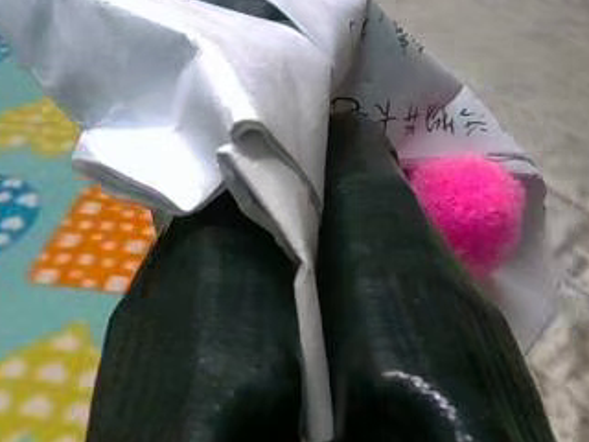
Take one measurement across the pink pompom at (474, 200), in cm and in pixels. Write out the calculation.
Actual span ≈ 1.6 cm
Edge pixels: (443, 157), (511, 251)
Span in pixels = sqrt((511 - 443)^2 + (251 - 157)^2) = 116 px
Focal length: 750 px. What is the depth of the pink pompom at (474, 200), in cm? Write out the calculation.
Distance = focal length * actual span / span in pixels = 750 * 1.6 / 116 = 10.3 cm
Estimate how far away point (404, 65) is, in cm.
10.7
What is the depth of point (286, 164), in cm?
6.8
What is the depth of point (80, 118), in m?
0.09
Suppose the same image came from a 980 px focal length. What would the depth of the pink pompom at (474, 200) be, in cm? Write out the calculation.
Distance = focal length * actual span / span in pixels = 980 * 1.6 / 116 = 13.5 cm
